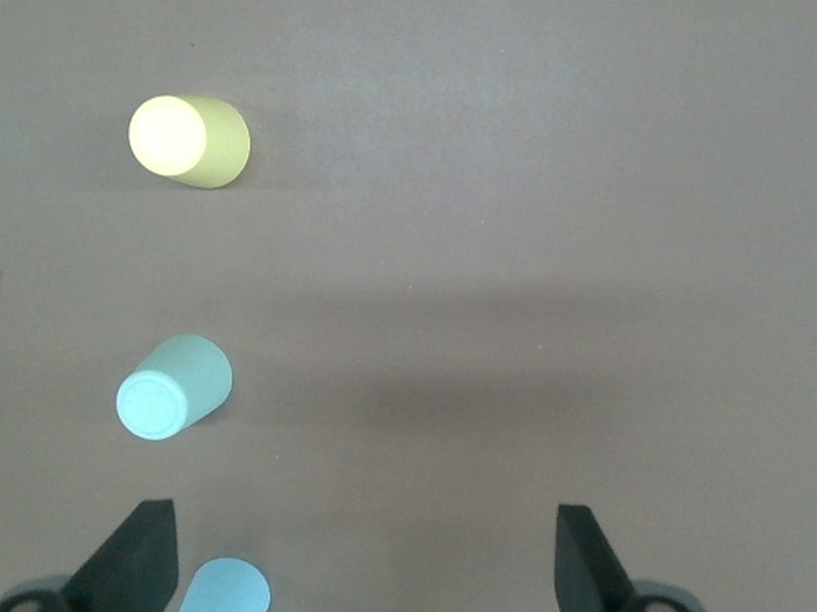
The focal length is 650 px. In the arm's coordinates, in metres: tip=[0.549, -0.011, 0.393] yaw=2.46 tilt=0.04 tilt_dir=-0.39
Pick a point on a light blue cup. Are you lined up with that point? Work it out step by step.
Light blue cup: at (184, 381)
Going straight down, the gripper lands at: (417, 295)
Offset right in the image ≈ -0.179 m
Offset up in the image ≈ -0.057 m
Image right, in the arm's axes = (cos(yaw), sin(yaw)) = (cos(2.46), sin(2.46)) = (-0.777, 0.630)
Image up, in the arm's axes = (-sin(yaw), cos(yaw)) = (-0.630, -0.777)
Move = offset right · image right + offset up · image up = -0.179 · (-0.777, 0.630) + (-0.057) · (-0.630, -0.777) = (0.175, -0.068) m
Goal = tip + move = (0.549, -0.011) + (0.175, -0.068) = (0.724, -0.079) m
Distance to move = √(0.175² + (-0.068)²) = 0.188 m
Lined up (within 0.02 m)? 0.188 ≥ 0.02, so no
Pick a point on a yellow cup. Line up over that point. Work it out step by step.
Yellow cup: at (187, 139)
Going straight down, the gripper lands at: (417, 295)
Offset right in the image ≈ -0.160 m
Offset up in the image ≈ 0.125 m
Image right, in the arm's axes = (cos(yaw), sin(yaw)) = (cos(2.46), sin(2.46)) = (-0.777, 0.630)
Image up, in the arm's axes = (-sin(yaw), cos(yaw)) = (-0.630, -0.777)
Move = offset right · image right + offset up · image up = -0.160 · (-0.777, 0.630) + 0.125 · (-0.630, -0.777) = (0.046, -0.198) m
Goal = tip + move = (0.549, -0.011) + (0.046, -0.198) = (0.595, -0.209) m
Distance to move = √(0.046² + (-0.198)²) = 0.203 m
Lined up to begin with (within 0.02 m)? 0.203 ≥ 0.02, so no
